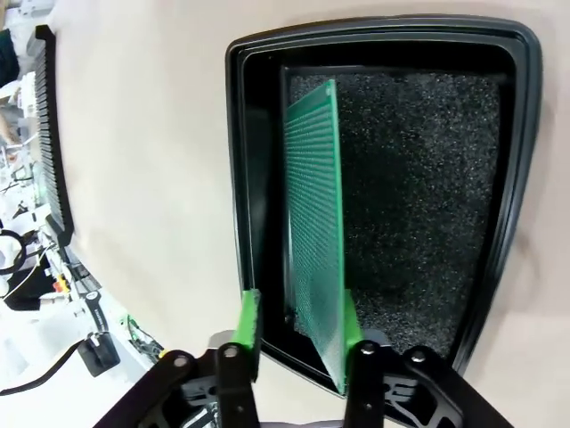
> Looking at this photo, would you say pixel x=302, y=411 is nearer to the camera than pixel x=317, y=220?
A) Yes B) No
B) No
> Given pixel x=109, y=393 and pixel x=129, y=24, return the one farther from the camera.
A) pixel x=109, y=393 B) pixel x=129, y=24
A) pixel x=109, y=393
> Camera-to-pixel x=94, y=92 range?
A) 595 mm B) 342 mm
B) 342 mm
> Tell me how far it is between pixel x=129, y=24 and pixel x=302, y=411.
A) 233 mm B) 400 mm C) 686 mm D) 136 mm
B) 400 mm
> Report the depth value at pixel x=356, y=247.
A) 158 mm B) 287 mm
A) 158 mm
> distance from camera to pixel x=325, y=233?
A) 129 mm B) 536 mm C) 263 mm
A) 129 mm
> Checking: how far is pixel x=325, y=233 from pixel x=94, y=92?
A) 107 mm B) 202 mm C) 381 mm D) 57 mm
C) 381 mm
